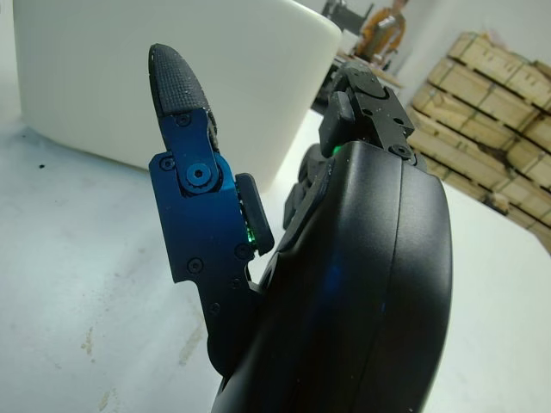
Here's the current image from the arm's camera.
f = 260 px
how far past the spot at pixel [93, 321] is the spot at pixel [424, 120], depth-wise

Approx. 2484mm.

Distance of the spot at pixel [435, 153] relative to the spot at pixel [37, 309]?

Approx. 3170mm.

Next, the distance between the spot at pixel [93, 321] and the spot at pixel [455, 146].

Approx. 3199mm.

Next, the distance between the spot at pixel [281, 52] and the spot at pixel [339, 354].

Approx. 190mm.

